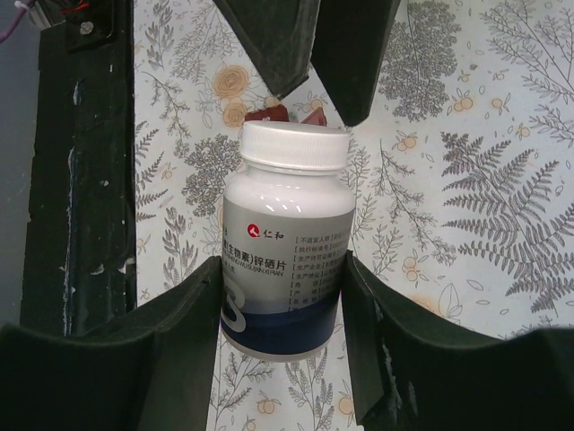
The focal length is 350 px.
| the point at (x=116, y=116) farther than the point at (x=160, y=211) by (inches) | 2 |
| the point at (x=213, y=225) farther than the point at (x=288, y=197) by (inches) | 8 |
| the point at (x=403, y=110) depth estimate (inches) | 12 |
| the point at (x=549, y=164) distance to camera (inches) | 11 |
